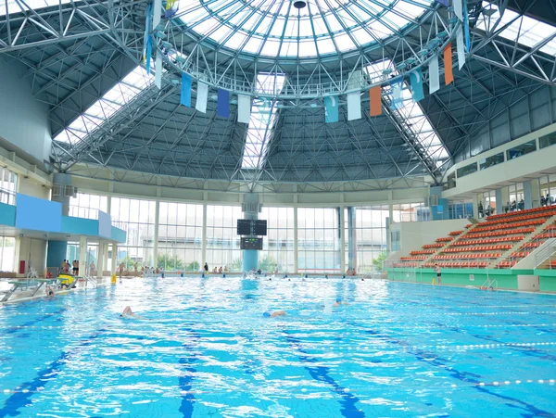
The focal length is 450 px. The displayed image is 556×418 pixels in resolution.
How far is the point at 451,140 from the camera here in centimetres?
3850

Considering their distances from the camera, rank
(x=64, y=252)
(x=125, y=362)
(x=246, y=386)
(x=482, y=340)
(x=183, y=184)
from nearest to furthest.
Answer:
(x=246, y=386), (x=125, y=362), (x=482, y=340), (x=64, y=252), (x=183, y=184)

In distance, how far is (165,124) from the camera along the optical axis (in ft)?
127

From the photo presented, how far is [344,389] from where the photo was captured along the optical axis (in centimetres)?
538

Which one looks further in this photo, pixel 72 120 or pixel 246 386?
pixel 72 120

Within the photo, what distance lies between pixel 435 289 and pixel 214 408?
72.2 feet

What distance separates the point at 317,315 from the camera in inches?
523

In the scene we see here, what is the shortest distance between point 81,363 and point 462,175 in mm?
36618

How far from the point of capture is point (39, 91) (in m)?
28.9

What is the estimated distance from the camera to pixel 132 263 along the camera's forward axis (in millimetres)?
47719

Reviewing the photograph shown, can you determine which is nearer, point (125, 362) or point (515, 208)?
point (125, 362)

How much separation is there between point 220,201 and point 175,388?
145 feet

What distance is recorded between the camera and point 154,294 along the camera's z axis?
21.1 m

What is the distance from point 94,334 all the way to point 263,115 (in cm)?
2909

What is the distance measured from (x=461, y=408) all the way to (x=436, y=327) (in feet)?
20.7

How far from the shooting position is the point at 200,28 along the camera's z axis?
27312mm

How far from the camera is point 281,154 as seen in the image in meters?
45.2

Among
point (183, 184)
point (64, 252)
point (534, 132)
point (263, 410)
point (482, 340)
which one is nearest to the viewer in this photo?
point (263, 410)

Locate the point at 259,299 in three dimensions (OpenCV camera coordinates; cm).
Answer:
(-80, 380, 1883)

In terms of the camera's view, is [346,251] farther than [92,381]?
Yes

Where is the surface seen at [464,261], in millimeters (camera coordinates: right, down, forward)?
(11927, 3374, 28719)

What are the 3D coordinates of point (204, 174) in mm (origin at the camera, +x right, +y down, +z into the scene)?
(-7491, -3486, 45719)

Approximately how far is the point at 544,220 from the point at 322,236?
25951 millimetres
